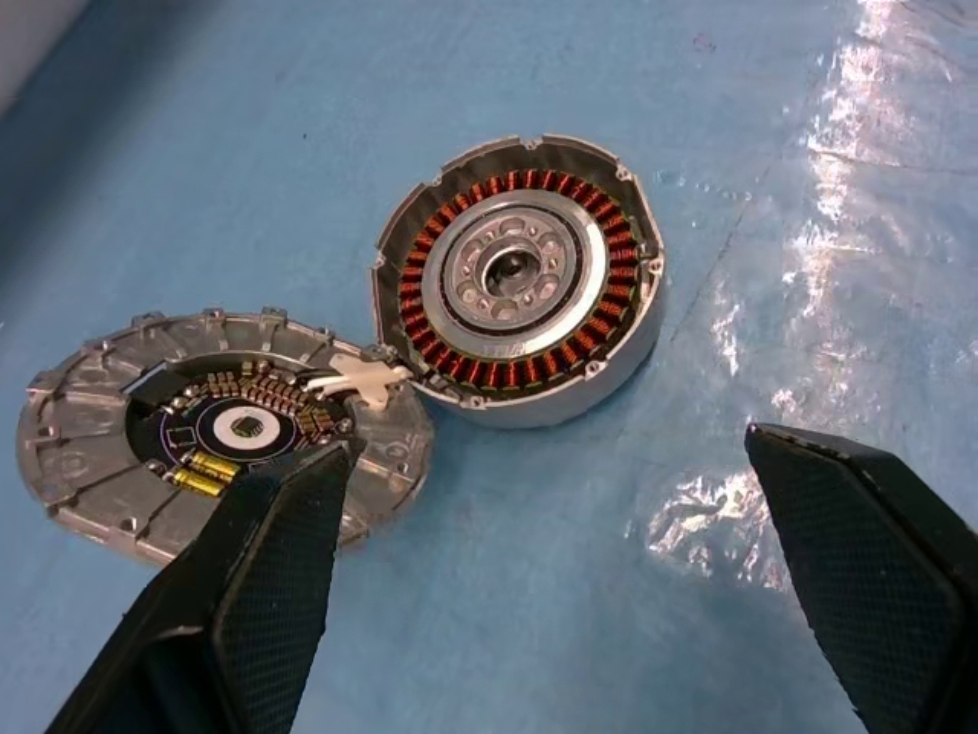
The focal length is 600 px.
Question: What's the grasp width for the squat round silver motor housing @ x=521, y=266 in metres? Leave out the unit.
Answer: 0.084

